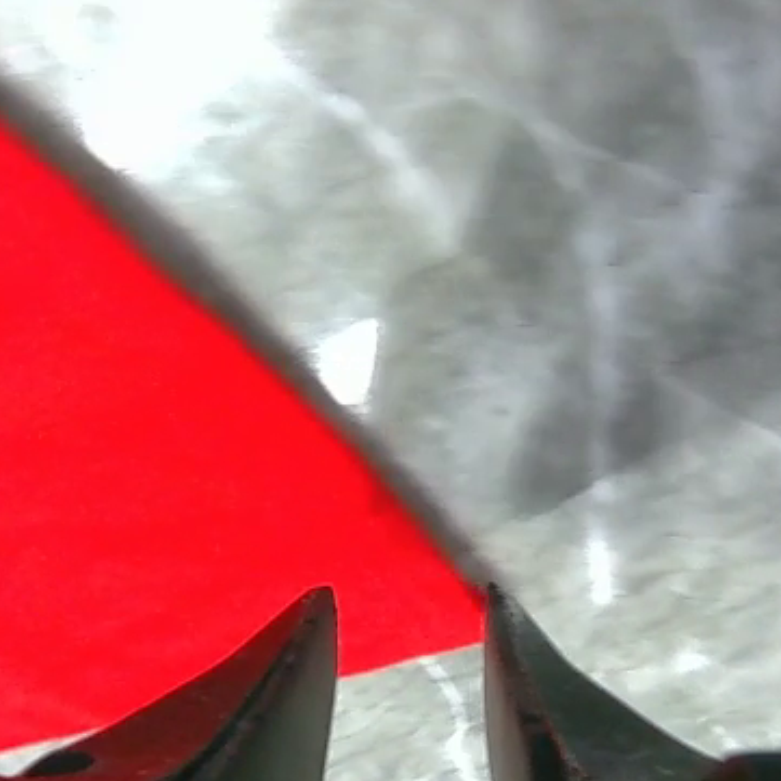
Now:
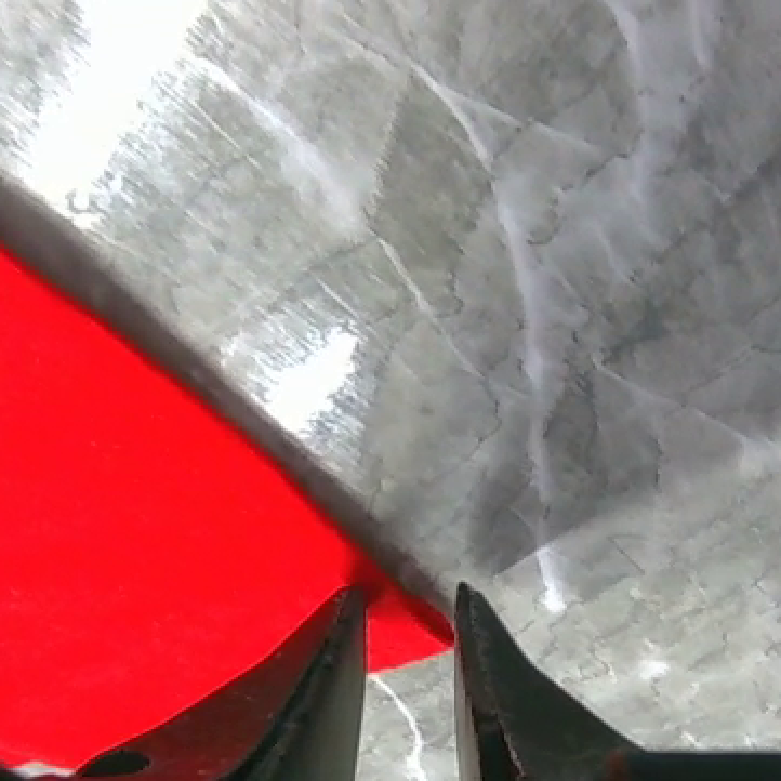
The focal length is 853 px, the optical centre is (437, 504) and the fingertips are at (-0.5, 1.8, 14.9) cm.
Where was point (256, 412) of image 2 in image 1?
[345, 409]
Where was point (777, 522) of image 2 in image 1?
out of view
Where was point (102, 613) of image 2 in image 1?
[177, 589]
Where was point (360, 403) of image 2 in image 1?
[441, 403]
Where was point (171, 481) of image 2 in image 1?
[259, 468]
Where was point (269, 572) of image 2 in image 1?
[340, 557]
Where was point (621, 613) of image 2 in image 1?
[663, 607]
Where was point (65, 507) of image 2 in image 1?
[157, 488]
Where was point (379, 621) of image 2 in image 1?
[437, 607]
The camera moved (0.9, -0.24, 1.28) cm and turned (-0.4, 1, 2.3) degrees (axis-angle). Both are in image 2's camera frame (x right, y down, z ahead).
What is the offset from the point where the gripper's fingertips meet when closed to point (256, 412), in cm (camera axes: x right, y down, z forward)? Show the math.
Match in image 1: (345, 409)
Lens distortion: small
With the camera's turn undone = (345, 409) rotated by (0.4, -1, -2.3) degrees = (326, 407)
Shift in x = 326 - 256 = 70 px
Pixels from centre = 326 - 437 = -111 px
Depth = (focal length * move right - pixels from centre * move ahead) / shift = (853 * 0.9 - (-111) * 1.28) / 70 = (767.7 - (-142.08)) / 70 = 909.78 / 70 = 13.0 cm
Right of the camera = (x - centre x) * depth / focal length = (256 - 437) * 13.0 / 853 = -2.8 cm
Down from the camera = (y - centre y) * depth / focal length = (412 - 504) * 13.0 / 853 = -1.4 cm
Offset = (right, down, depth) - fingertips = (-2.8, -1.4, 13.0) - (-0.5, 1.8, 14.9) = (-2.3, -3.2, -1.9) cm
Between the fingers? no
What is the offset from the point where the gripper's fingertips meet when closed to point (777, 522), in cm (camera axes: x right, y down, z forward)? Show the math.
Match in image 1: out of view, so can't triangulate
Depth by eye: about 13.9 cm
Right of the camera = (x - centre x) * depth / focal length = (777 - 437) * 13.9 / 853 = 5.5 cm
Down from the camera = (y - centre y) * depth / focal length = (522 - 504) * 13.9 / 853 = 0.3 cm
Offset = (right, down, depth) - fingertips = (5.5, 0.3, 13.9) - (-0.5, 1.8, 14.9) = (6.0, -1.5, -1.0) cm
Between the fingers? no
